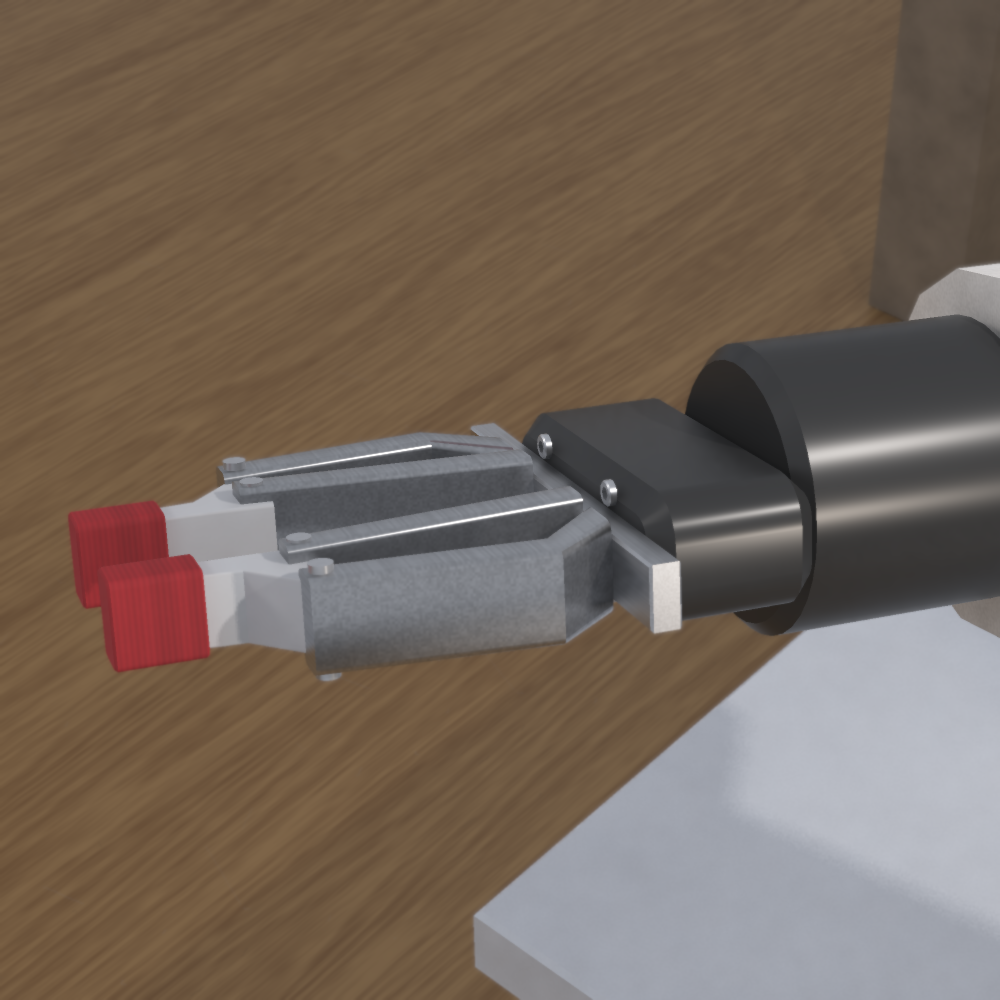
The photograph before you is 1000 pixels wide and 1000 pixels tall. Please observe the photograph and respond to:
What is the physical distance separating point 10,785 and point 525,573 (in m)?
1.31

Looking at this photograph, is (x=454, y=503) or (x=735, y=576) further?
(x=454, y=503)

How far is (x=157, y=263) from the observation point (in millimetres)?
2168

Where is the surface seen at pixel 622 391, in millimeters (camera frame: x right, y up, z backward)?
(112, 99, -1992)

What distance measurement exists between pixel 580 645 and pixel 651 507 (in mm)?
1344

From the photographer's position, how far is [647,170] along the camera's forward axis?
7.523 feet

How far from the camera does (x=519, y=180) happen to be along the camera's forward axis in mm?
2281

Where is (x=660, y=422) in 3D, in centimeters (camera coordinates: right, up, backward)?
(3.2, 1.5, -43.7)

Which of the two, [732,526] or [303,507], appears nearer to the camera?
[732,526]

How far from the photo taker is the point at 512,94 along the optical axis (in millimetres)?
2423

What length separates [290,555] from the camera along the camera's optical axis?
381 mm

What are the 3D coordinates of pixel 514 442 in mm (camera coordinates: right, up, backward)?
(3, 12, -450)

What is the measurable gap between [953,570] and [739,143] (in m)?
1.96

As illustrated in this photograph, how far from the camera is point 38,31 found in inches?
100.59

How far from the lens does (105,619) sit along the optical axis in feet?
1.24

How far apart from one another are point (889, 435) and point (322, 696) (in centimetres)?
130.7

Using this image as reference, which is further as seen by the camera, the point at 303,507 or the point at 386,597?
the point at 303,507

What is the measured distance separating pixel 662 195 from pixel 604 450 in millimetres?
1865

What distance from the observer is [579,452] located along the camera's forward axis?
0.42 meters

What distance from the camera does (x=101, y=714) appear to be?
5.508ft

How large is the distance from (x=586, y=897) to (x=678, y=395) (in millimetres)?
1304
